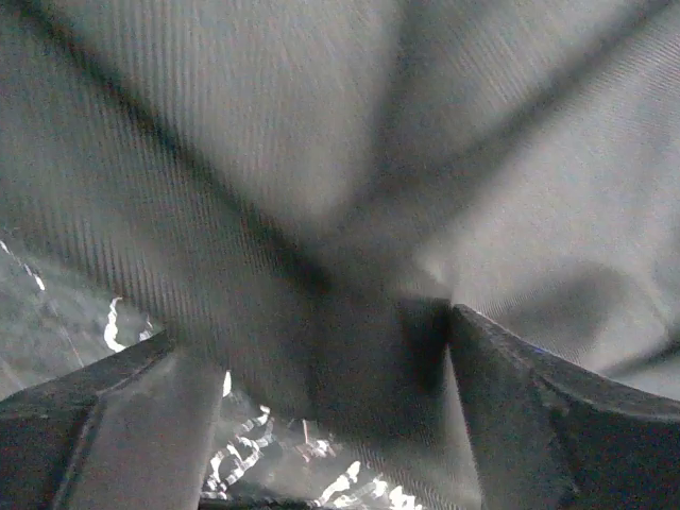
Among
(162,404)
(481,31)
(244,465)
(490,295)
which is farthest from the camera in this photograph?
(244,465)

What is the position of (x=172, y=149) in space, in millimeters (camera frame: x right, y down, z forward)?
(-41, -26, 114)

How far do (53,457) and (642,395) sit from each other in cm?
9.1

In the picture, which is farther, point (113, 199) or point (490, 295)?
point (490, 295)

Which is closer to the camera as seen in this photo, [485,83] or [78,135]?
[78,135]

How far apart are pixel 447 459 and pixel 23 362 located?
15.6cm

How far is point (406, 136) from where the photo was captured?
0.14 m

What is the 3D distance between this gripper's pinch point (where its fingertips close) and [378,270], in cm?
1.9

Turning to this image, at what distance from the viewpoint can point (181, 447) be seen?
106 mm

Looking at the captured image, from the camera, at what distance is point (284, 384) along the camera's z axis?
0.13 metres

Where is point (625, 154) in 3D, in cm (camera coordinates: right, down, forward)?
(10.6, -3.7, 16.7)

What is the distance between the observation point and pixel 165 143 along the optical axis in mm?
112

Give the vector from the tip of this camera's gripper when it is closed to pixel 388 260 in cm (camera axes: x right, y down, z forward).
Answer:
(1.7, -1.7, 0.2)

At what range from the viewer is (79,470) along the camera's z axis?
6.6cm

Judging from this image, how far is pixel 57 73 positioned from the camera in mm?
99

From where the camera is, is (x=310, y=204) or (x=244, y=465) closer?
(x=310, y=204)

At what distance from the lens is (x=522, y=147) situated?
0.498 ft

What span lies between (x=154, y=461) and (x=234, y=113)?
0.08 meters

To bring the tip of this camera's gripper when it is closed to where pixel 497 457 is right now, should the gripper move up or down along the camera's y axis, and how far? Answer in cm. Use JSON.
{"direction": "down", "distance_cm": 2.7}

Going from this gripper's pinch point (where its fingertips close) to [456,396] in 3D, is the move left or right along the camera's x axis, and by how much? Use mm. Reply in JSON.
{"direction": "right", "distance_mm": 40}

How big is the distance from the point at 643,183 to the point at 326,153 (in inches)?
5.15

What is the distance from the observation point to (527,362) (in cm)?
9.3

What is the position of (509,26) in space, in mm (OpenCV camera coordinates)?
(47, -64, 127)

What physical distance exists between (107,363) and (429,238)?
0.10 metres

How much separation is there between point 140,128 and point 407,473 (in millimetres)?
125

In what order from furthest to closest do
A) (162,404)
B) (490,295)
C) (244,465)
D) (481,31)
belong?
(244,465), (490,295), (481,31), (162,404)

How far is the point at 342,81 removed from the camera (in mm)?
126
